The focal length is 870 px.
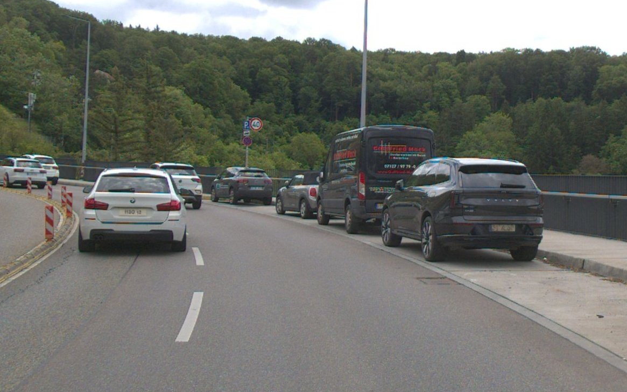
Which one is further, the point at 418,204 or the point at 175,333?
the point at 418,204

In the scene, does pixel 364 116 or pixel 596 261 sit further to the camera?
pixel 364 116

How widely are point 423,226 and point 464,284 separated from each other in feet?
11.7

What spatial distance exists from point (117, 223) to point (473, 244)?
5889 mm

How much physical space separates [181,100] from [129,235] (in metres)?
54.7

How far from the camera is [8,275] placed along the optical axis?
482 inches

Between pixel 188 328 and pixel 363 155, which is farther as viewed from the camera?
pixel 363 155

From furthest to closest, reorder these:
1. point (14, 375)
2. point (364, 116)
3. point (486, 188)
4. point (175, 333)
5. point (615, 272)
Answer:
point (364, 116) → point (486, 188) → point (615, 272) → point (175, 333) → point (14, 375)

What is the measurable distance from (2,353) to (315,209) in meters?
19.8

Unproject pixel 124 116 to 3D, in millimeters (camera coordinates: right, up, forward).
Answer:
(-15751, 6329, 73906)

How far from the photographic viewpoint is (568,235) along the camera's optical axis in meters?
18.8

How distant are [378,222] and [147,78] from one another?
162ft

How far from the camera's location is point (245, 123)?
134 feet

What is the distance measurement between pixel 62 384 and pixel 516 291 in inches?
259

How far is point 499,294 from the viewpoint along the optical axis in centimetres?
1101

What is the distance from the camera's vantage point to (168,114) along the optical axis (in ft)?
203

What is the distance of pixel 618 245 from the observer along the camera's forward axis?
53.4ft

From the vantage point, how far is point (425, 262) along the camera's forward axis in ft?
48.5

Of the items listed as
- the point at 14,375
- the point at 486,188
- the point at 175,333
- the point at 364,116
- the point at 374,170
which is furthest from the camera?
the point at 364,116

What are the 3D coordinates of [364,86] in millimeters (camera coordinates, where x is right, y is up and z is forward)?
(2080, 4266, 35617)

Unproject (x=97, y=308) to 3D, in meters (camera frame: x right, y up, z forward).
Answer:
(-2.37, -1.18, 9.81)

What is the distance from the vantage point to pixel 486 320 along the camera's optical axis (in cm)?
918

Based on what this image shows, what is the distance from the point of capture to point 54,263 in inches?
555
